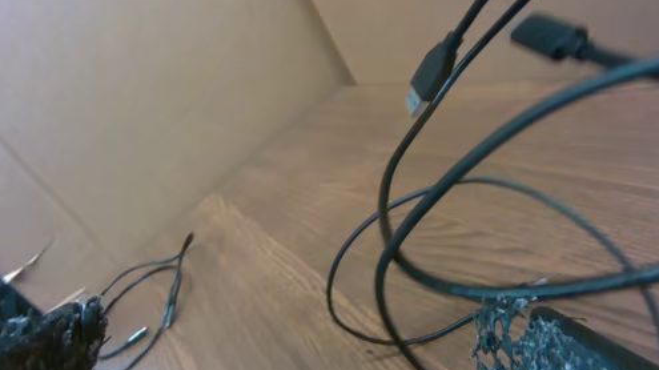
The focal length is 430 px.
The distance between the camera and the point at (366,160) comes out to 25 in.
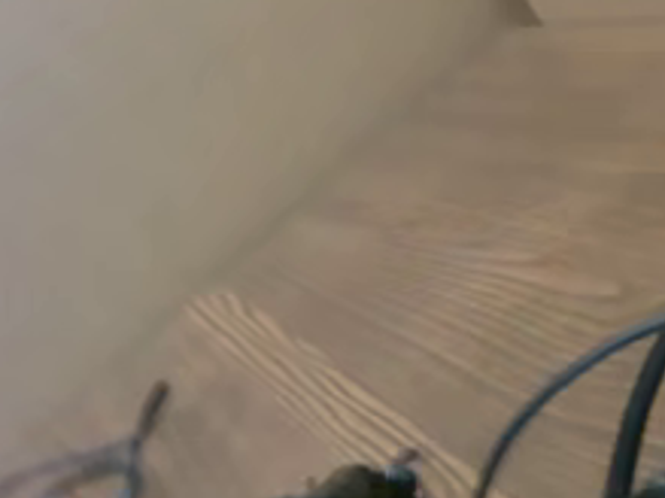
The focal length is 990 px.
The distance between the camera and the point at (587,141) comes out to 26 in.
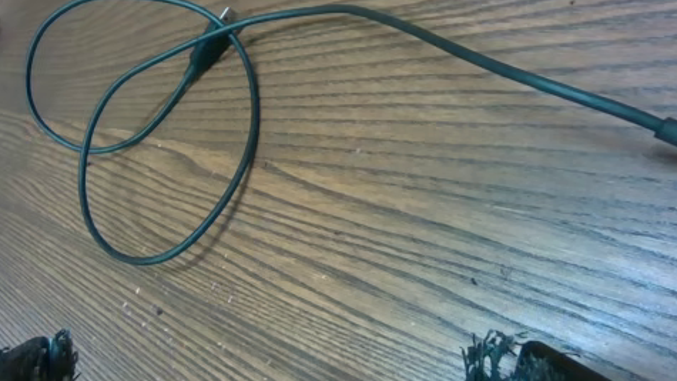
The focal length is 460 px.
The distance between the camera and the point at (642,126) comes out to 6 in.
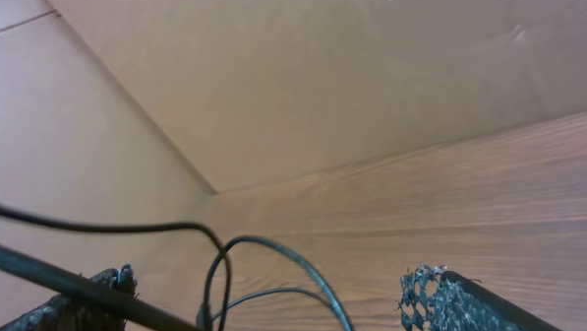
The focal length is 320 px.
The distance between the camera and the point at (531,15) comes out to 13 in.
